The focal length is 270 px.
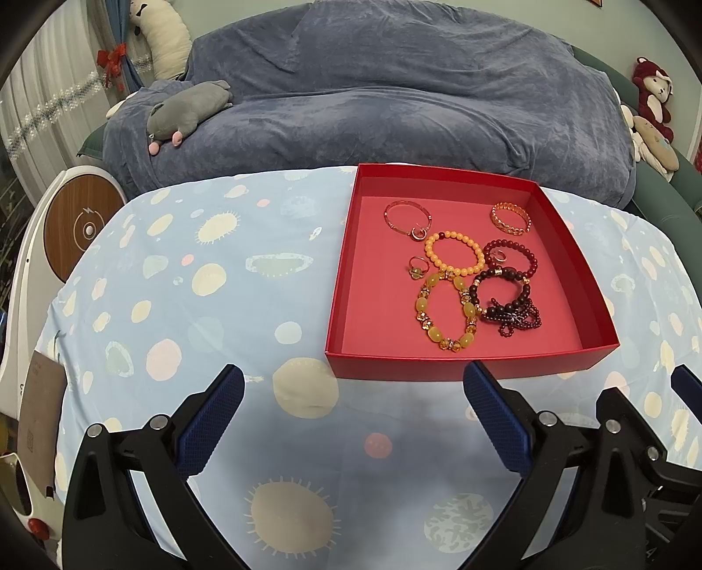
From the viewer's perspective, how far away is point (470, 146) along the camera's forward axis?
2.212 ft

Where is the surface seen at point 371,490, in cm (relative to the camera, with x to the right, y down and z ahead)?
(1.4, 14.1, 14.5)

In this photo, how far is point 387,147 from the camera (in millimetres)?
711

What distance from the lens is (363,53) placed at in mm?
809

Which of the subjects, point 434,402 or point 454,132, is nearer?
point 434,402

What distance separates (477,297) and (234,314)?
0.227 metres

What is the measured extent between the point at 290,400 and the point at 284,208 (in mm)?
244

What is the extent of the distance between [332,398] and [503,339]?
0.500ft

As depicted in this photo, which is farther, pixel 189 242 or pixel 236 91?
pixel 236 91

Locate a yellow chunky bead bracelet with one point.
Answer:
(445,314)

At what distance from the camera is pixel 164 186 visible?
805 millimetres

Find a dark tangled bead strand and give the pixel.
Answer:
(511,314)

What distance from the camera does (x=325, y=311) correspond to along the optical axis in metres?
0.237

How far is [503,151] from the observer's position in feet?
2.184

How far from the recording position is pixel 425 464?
154 mm

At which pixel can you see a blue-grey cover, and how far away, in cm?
(373, 97), 77.3 cm

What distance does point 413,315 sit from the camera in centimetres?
22.8

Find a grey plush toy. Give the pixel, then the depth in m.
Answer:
(184, 112), 0.716 m

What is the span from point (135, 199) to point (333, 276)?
0.531m

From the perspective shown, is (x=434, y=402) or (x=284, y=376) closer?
(x=434, y=402)

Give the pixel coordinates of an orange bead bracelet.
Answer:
[456, 257]

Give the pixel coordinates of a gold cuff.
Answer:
(509, 217)

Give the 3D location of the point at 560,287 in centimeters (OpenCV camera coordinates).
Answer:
(22.8, 0.3, 23.1)
